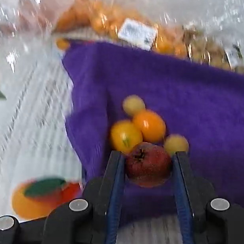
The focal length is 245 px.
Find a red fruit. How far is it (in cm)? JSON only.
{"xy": [148, 164], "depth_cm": 11.3}
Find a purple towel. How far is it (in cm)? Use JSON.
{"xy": [211, 99], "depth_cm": 35.3}
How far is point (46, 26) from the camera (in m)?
0.313
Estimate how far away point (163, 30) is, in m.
0.403
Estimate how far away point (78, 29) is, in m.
0.391
